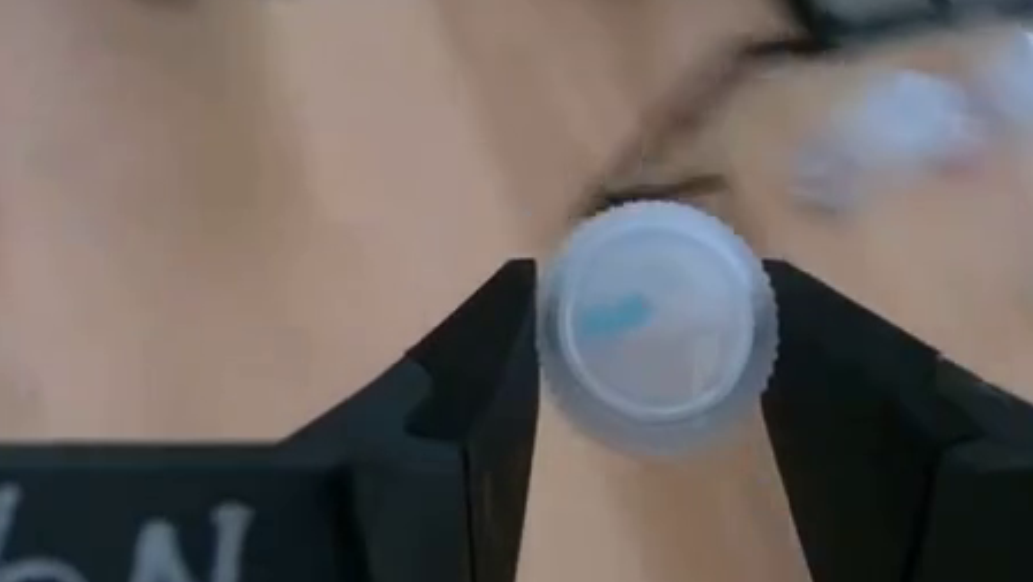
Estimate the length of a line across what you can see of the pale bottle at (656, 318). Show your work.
Actual size ~ 3.3 cm
Endpoints: (656, 201), (656, 452)
Size in pixels = 452 - 201 = 251 px
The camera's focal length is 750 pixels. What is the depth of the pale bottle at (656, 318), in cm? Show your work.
Depth = focal length * actual size / size in pixels = 750 * 3.3 / 251 = 9.9 cm
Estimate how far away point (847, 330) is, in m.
0.085
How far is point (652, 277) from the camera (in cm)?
9.8
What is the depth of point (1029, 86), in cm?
27.5
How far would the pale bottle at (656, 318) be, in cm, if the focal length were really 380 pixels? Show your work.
Depth = focal length * actual size / size in pixels = 380 * 3.3 / 251 = 5.0 cm
